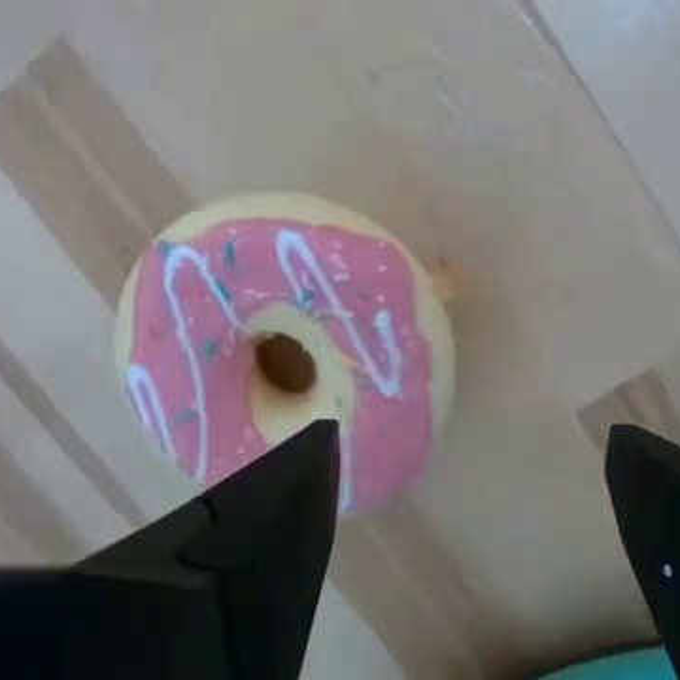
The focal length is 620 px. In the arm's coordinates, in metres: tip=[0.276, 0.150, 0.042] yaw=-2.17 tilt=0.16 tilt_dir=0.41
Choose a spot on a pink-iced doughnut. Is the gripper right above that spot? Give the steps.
Pink-iced doughnut: pixel (272, 265)
Going straight down, the gripper lands at: (487, 357)
Gap right in the image ≈ -0.047 m
Gap up in the image ≈ 0.027 m
Image right, in the arm's axes = (cos(yaw), sin(yaw)) = (cos(-2.17), sin(-2.17)) = (-0.564, -0.826)
Image up, in the arm's axes = (-sin(yaw), cos(yaw)) = (0.826, -0.564)
Move = gap right × image right + gap up × image up = -0.047 × (-0.564, -0.826) + 0.027 × (0.826, -0.564) = (0.049, 0.024) m
New position = tip + move = (0.276, 0.150) + (0.049, 0.024) = (0.325, 0.174) m
Length of the move = √(0.049² + 0.024²) = 0.055 m
Lined up (within 0.02 m)? 0.055 ≥ 0.02, so no
